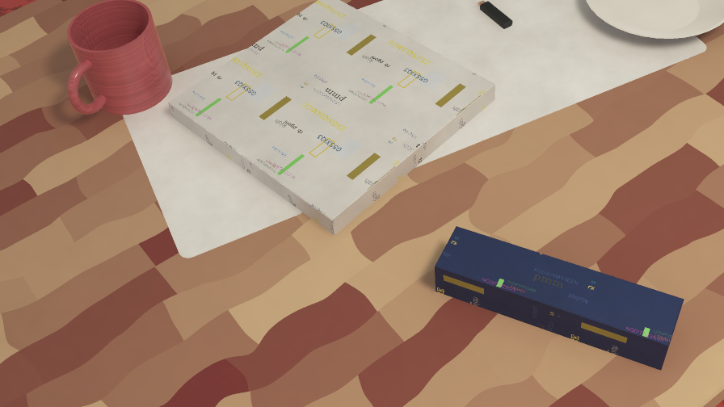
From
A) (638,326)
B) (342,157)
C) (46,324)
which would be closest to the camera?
(638,326)

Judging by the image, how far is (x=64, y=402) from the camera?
0.706m

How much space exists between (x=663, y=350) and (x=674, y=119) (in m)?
0.274

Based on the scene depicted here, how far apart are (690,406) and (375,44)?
466 mm

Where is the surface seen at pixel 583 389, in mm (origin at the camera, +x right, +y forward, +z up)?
(167, 674, -140)

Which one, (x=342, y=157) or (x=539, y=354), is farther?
(x=342, y=157)

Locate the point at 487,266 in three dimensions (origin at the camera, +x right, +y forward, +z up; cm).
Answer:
(9.9, 71.1, -5.0)

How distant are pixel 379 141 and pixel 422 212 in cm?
8.1

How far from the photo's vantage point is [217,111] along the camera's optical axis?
87.4cm

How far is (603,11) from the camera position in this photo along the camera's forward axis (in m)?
0.933

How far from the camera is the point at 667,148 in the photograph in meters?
0.823

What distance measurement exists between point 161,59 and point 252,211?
0.671 feet

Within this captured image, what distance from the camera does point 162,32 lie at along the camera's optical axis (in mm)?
999

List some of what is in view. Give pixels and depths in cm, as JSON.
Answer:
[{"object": "plug", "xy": [495, 14], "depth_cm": 95.7}, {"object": "box", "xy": [332, 109], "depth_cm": 86.2}, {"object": "mug", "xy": [120, 69], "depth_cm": 87.2}]

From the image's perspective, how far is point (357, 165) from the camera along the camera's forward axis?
812mm

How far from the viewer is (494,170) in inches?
32.44

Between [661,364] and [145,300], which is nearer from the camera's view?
[661,364]

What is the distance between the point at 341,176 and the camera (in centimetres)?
80.5
